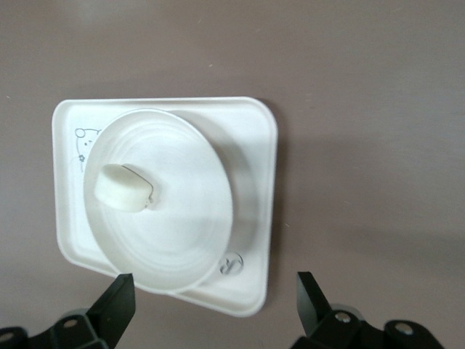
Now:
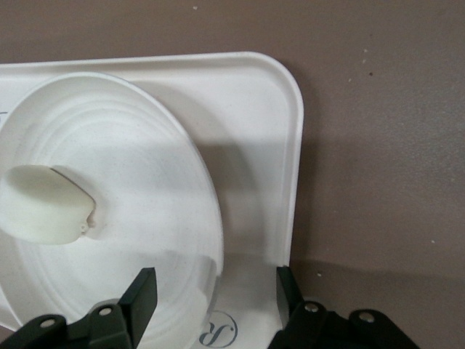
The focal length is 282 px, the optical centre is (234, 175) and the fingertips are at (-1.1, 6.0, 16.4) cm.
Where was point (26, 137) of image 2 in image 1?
[107, 146]
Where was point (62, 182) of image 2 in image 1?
[132, 174]
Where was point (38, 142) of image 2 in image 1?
[115, 149]
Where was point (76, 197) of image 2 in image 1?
[142, 183]
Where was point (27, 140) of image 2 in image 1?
[108, 148]
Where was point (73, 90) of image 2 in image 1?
[139, 118]
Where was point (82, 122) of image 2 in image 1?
[143, 136]
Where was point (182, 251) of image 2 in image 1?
[208, 215]
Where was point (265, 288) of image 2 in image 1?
[258, 238]
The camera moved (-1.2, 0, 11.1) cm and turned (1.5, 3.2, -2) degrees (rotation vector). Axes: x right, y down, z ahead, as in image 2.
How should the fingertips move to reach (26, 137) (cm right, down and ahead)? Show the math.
Same point in image 1: (107, 146)
Lens distortion: small
Corrected for the turn = (107, 146) rotated by (-1.5, -3.2, 2) degrees = (89, 148)
Disparity in x = 89 - 26 = 63 px
Pixels from centre = 89 - 234 = -145 px
Depth = (focal length * move right - pixels from centre * move ahead) / disparity = (282 * (-1.2) - (-145) * 11.1) / 63 = (-338.4 - (-1609.5)) / 63 = 1271.1 / 63 = 20.2 cm
Right of the camera ≈ -15.1 cm
Down from the camera ≈ -2.7 cm
From the fingertips = (right, down, depth) - fingertips = (-15.1, -2.7, 20.2) - (-1.1, 6.0, 16.4) = (-14.0, -8.7, 3.8) cm
Between the fingers? no
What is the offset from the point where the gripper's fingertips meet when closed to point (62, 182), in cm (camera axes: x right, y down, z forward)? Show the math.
Same point in image 1: (132, 174)
Lens distortion: small
Corrected for the turn = (132, 174) rotated by (-1.5, -3.2, 2) degrees = (114, 178)
Disparity in x = 114 - 62 = 52 px
Pixels from centre = 114 - 234 = -120 px
Depth = (focal length * move right - pixels from centre * move ahead) / disparity = (282 * (-1.2) - (-120) * 11.1) / 52 = (-338.4 - (-1332)) / 52 = 993.6 / 52 = 19.1 cm
Right of the camera = (x - centre x) * depth / focal length = (62 - 234) * 19.1 / 282 = -11.6 cm
Down from the camera = (y - centre y) * depth / focal length = (182 - 175) * 19.1 / 282 = 0.5 cm
From the fingertips = (right, down, depth) - fingertips = (-11.6, 0.5, 19.1) - (-1.1, 6.0, 16.4) = (-10.5, -5.5, 2.7) cm
Between the fingers? no
